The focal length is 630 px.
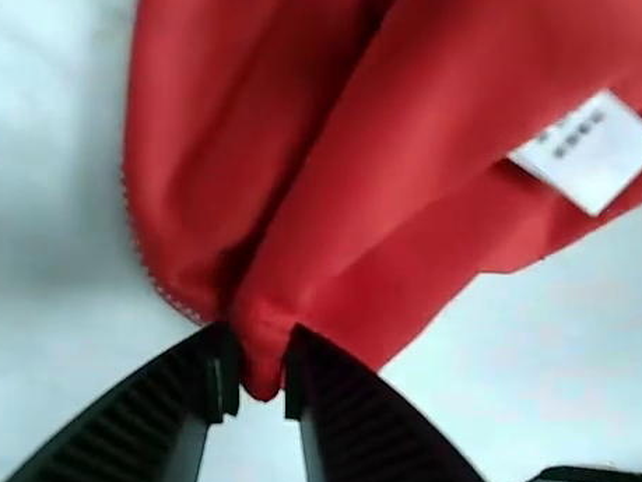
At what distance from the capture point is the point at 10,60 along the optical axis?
9.7 centimetres

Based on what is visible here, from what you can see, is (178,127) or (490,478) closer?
(178,127)

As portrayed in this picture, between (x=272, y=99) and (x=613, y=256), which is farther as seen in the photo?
(x=613, y=256)

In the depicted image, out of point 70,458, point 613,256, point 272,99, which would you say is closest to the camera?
point 70,458

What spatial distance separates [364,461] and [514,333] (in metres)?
0.092

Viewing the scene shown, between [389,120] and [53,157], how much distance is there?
60 mm

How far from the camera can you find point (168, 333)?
14.6 centimetres

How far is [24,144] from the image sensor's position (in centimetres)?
10.7

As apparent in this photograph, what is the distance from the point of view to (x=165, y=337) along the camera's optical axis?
0.481 feet

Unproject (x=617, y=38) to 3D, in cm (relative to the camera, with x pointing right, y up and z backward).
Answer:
(4.9, 3.4, -11.2)

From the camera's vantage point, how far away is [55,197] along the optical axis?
0.115 meters

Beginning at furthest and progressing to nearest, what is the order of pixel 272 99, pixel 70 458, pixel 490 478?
pixel 490 478
pixel 272 99
pixel 70 458

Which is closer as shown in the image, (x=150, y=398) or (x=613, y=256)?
(x=150, y=398)

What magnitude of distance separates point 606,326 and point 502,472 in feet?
0.240

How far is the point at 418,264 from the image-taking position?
0.137 meters

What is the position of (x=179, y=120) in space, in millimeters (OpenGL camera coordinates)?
(-25, 21, -110)

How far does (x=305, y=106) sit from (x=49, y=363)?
8.6cm

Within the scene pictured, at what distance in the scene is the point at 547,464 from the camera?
22.7 centimetres

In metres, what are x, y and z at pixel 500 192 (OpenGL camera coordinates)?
(0.036, 0.010, -0.135)

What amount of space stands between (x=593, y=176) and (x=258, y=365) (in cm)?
7.5

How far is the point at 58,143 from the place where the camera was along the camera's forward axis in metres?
0.108

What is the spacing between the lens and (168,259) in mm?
121

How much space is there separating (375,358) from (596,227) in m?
0.055
